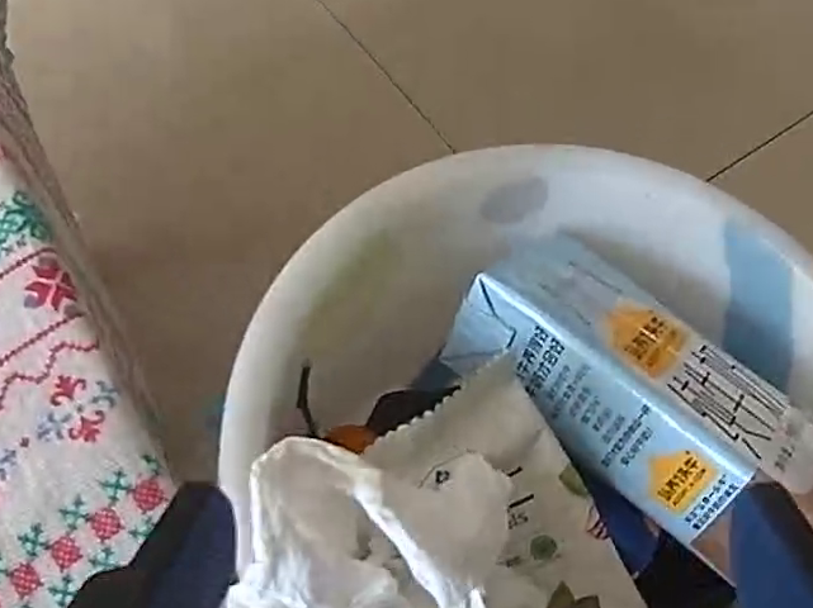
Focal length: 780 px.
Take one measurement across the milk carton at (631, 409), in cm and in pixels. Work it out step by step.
Physical span ≈ 4.8 cm
Opposite edges: (588, 464), (693, 332)
Span in the image = √((693 - 588)² + (464 - 332)²) = 169 px
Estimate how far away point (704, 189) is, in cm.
23.2
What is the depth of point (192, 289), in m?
0.514
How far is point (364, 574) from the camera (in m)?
0.143
